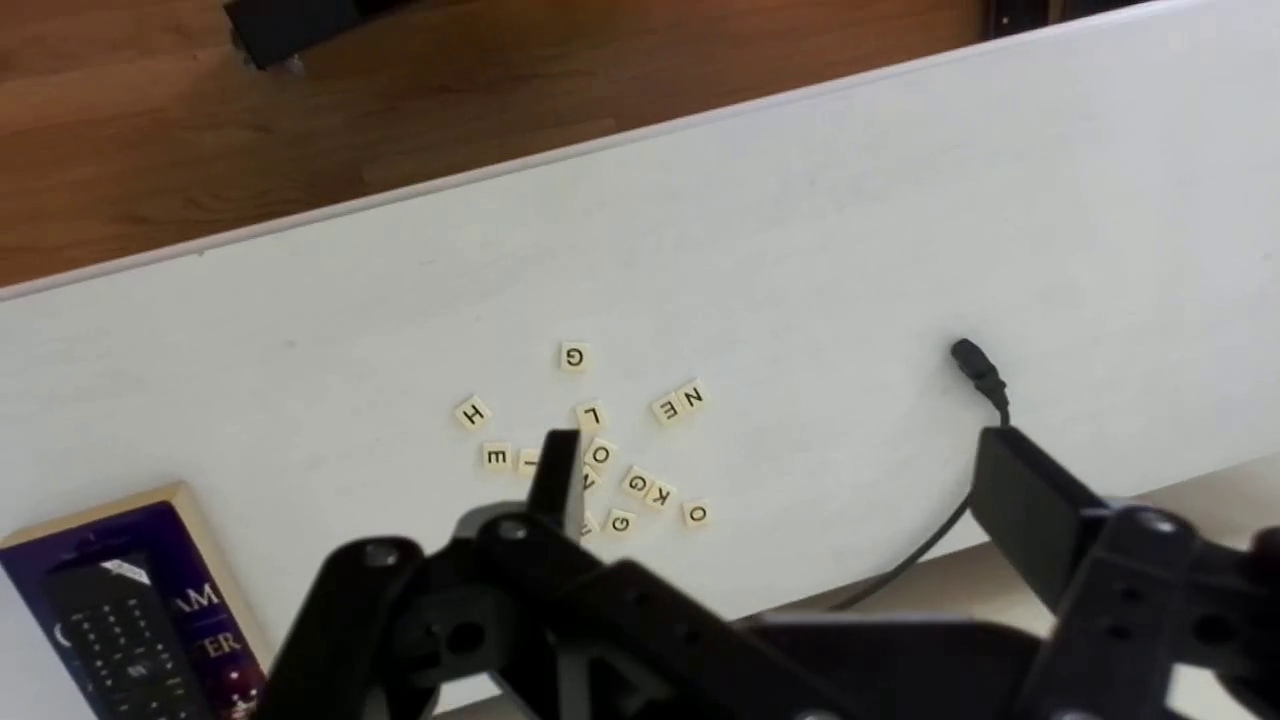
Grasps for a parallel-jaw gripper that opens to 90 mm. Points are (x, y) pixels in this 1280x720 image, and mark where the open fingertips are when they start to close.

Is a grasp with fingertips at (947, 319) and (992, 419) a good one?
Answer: Yes

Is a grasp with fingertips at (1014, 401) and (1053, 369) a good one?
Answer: No

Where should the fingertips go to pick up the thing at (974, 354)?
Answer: [[947, 387], [992, 355]]

